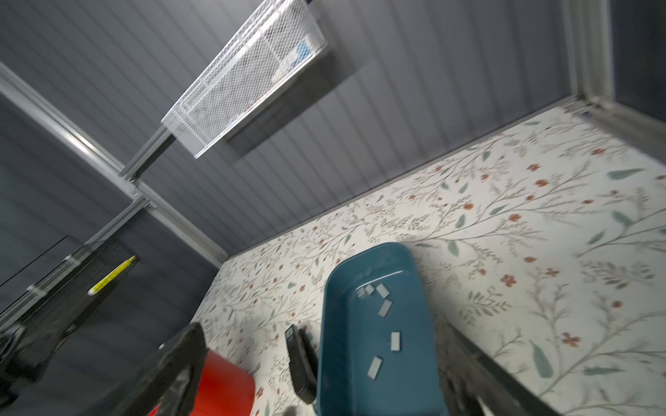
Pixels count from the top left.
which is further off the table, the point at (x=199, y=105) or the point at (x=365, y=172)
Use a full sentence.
Of the point at (x=199, y=105) and the point at (x=365, y=172), the point at (x=199, y=105) is higher.

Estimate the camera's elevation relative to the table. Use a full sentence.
The camera is 35.1 cm above the table.

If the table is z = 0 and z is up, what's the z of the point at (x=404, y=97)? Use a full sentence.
The point at (x=404, y=97) is 16.0 cm above the table.

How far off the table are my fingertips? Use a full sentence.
To bring its tips level with the table, the hand must descend 27.6 cm.

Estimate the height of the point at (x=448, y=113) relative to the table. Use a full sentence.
The point at (x=448, y=113) is 7.5 cm above the table.

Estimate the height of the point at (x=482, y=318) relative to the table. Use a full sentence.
The point at (x=482, y=318) is 0.0 cm above the table.

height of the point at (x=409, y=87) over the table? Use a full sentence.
Relative to the table, the height of the point at (x=409, y=87) is 17.3 cm.

